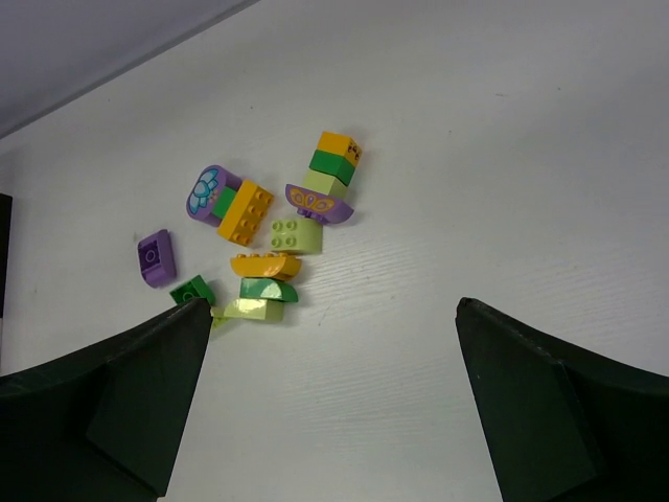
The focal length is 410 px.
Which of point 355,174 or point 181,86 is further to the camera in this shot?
point 181,86

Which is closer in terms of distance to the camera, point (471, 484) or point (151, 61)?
point (471, 484)

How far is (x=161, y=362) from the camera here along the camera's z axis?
0.110 metres

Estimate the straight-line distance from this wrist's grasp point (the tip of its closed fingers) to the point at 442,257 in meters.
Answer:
0.227

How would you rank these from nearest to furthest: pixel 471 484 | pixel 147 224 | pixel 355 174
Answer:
pixel 471 484 → pixel 355 174 → pixel 147 224

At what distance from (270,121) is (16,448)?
435mm

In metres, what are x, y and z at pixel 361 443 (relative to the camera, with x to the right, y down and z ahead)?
(0.026, 0.166, 0.349)

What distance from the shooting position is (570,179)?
1.071ft

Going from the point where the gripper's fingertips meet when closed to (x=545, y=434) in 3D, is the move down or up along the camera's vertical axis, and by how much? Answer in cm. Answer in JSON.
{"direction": "down", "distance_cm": 1.9}

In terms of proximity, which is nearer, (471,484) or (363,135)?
(471,484)

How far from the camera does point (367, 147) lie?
1.328ft

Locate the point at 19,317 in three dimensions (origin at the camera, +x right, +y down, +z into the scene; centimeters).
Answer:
(-43.3, 9.4, 56.6)

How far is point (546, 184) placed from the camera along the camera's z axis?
13.10 inches

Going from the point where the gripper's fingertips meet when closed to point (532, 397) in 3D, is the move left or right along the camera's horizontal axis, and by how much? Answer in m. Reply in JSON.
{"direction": "right", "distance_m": 0.045}

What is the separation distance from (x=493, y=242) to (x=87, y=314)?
48.2 centimetres

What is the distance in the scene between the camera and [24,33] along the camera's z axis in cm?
54.1

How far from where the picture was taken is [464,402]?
1.062 ft

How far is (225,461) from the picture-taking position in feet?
1.300

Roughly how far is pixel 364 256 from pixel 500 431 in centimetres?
27.6

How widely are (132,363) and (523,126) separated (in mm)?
356

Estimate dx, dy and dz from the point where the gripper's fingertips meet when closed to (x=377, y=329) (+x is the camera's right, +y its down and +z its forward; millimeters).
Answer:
(41, 50, 214)

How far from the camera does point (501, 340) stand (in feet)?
0.356

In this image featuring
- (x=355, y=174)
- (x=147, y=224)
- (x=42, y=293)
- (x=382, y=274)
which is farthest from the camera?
(x=42, y=293)

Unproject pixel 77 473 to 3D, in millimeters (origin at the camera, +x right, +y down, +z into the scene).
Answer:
(-47, 42, 75)

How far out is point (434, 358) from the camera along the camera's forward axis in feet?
1.114

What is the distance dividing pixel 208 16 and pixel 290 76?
190mm

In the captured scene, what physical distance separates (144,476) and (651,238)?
1.140ft
